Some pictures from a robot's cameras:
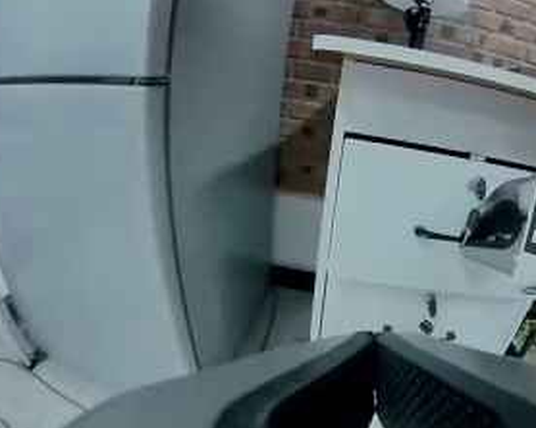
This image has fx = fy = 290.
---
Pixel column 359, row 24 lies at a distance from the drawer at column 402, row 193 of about 64 centimetres.
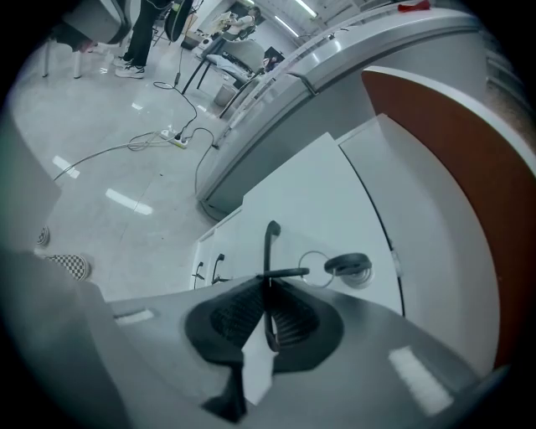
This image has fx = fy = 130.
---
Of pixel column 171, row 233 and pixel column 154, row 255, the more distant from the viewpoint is pixel column 171, row 233.
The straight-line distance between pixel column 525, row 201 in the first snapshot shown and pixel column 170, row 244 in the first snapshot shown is 41 centimetres.
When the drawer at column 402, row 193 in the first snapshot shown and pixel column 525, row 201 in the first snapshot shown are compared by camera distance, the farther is the drawer at column 402, row 193 in the first snapshot shown.
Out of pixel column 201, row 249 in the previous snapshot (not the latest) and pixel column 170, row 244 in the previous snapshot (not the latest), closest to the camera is pixel column 170, row 244 in the previous snapshot (not the latest).
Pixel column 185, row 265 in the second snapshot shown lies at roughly 48 centimetres from the camera.
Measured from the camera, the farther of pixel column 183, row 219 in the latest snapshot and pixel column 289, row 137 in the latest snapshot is pixel column 183, row 219 in the latest snapshot.
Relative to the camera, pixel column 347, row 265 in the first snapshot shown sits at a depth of 37 centimetres.
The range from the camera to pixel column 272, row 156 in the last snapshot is 41 centimetres.
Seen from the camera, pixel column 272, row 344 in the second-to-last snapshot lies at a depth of 86 centimetres.
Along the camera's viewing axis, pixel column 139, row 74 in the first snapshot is 30 centimetres out.
